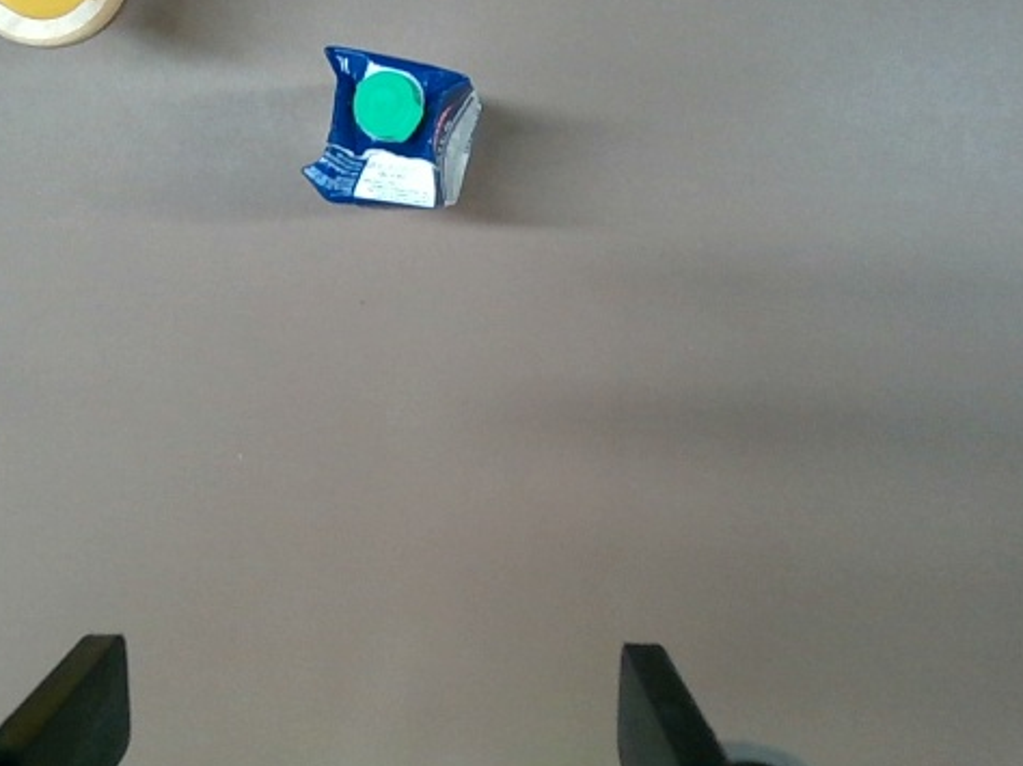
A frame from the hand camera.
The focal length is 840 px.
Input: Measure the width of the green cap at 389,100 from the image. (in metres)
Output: 0.032
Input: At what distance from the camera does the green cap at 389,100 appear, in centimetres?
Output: 38.4
